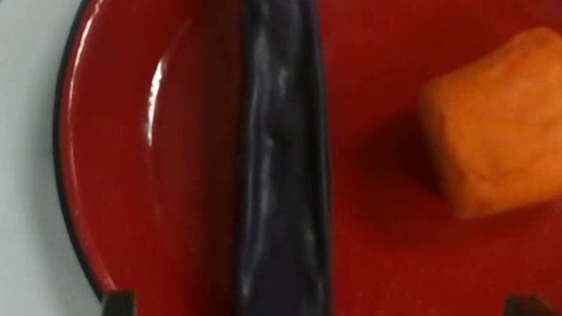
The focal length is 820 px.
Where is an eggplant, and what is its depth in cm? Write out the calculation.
Pixel: (284, 172)
Edge pixels: (242, 116), (326, 116)
Size in the image = 326 − 242 = 84 px
True size ≈ 3.0 cm
Depth = focal length × true size / size in the image = 820 × 3.0 / 84 = 29.3 cm
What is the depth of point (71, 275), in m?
0.326
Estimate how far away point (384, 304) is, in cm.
30.7
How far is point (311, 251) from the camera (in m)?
0.285
